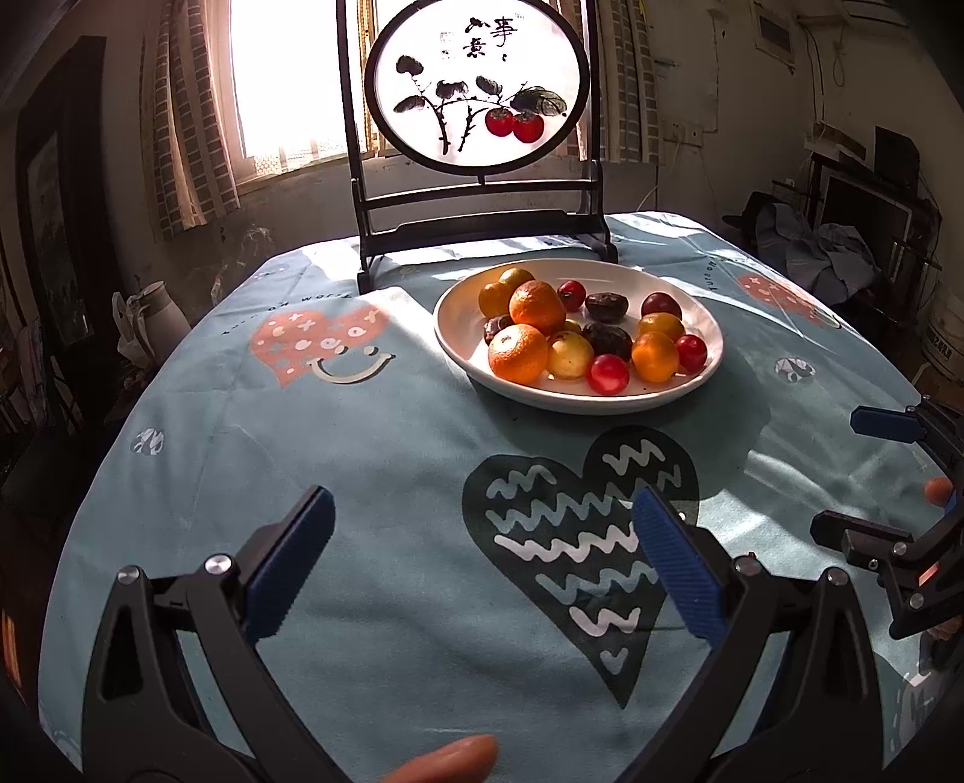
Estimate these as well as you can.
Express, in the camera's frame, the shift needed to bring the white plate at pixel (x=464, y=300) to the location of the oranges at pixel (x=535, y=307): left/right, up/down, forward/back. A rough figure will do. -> 6 centimetres right, 2 centimetres down and 9 centimetres back
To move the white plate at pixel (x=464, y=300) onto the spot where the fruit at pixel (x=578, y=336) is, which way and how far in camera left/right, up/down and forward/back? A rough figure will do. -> 9 centimetres right, 5 centimetres down and 10 centimetres back
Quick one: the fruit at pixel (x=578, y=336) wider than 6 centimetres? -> nope
